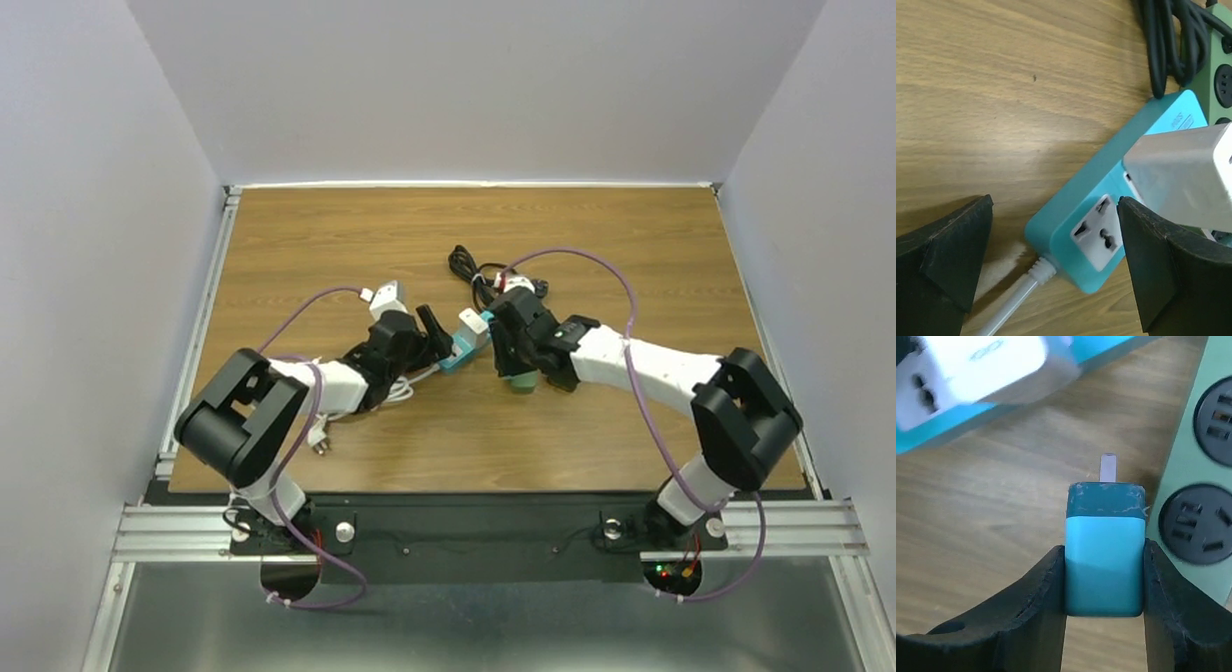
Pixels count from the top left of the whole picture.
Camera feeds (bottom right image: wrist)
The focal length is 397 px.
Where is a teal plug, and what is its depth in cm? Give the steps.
Position in the image: (1105, 555)
Opposite edges: (1065, 543), (1144, 545)
Size in pixels = sqrt((1144 - 1065)**2 + (545 - 543)**2) = 79 px
Physical size ~ 2.6 cm
Distance = focal length * physical size / size in pixels = 397 * 2.6 / 79 = 13.1 cm
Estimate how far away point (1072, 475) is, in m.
0.20
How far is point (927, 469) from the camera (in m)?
0.20
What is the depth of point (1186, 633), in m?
0.07
